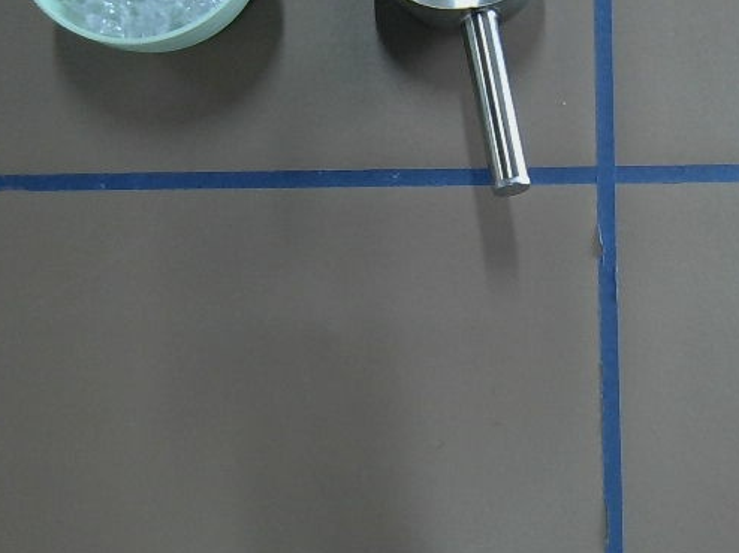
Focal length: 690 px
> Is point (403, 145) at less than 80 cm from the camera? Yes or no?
yes
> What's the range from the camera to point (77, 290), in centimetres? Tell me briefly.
Looks like 40.8 cm.
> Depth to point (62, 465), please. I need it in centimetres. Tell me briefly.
40.2 cm.
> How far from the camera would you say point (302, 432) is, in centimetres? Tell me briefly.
Its depth is about 38.9 cm.
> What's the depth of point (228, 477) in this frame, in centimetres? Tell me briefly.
It's 39.2 cm away.
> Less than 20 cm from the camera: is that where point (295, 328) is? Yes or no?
no
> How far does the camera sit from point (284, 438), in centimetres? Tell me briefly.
It's about 39.0 cm away.
